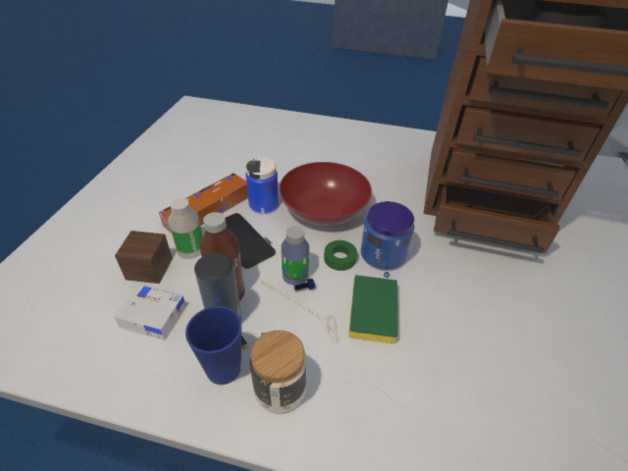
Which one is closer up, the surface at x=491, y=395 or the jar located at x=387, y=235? surface at x=491, y=395
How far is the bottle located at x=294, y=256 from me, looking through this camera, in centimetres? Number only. 66.7
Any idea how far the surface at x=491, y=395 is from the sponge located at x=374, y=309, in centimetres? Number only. 20.2
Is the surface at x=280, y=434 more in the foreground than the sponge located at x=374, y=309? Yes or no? Yes.
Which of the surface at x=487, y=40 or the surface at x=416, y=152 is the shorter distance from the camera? surface at x=487, y=40
